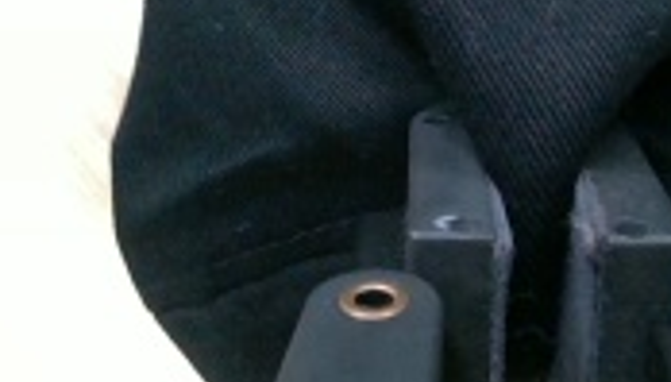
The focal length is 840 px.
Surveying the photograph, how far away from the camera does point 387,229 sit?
0.309ft

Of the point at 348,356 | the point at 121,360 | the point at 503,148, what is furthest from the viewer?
the point at 121,360

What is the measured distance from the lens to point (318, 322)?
67 mm

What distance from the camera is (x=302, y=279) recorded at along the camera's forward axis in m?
0.104

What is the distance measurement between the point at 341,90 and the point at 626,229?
36 mm

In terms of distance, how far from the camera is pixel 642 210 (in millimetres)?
75

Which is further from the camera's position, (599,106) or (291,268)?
(291,268)

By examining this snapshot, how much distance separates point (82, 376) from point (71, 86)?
0.152 metres

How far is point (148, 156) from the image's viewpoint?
0.113 m

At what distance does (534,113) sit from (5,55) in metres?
0.333

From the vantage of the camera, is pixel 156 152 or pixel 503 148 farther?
pixel 156 152

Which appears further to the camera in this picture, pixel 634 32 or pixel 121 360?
pixel 121 360

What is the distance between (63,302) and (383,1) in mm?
188

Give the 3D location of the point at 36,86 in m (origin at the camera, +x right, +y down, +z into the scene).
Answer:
(-0.119, -0.043, 0.348)

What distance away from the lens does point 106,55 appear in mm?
368

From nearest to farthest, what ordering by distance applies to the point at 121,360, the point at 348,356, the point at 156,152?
the point at 348,356 → the point at 156,152 → the point at 121,360

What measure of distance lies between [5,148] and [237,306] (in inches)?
9.23

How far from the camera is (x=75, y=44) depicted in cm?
37.7

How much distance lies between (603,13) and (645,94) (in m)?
0.020

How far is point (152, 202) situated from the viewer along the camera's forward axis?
111 millimetres

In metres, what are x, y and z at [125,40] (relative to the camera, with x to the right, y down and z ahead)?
(-0.092, -0.067, 0.377)

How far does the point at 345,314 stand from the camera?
68 millimetres

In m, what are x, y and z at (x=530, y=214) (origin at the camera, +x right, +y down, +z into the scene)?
(0.020, 0.002, 0.085)
